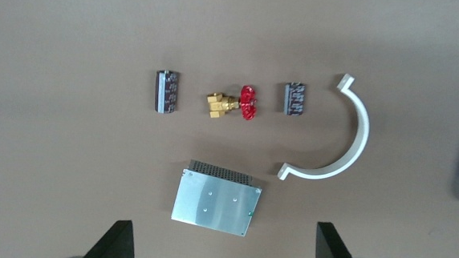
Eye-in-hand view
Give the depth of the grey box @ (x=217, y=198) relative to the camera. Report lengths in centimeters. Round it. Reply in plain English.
The estimated depth of the grey box @ (x=217, y=198) from the camera is 51 cm.
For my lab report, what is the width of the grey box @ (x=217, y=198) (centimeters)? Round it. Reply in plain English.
The width across the grey box @ (x=217, y=198) works out to 13 cm.
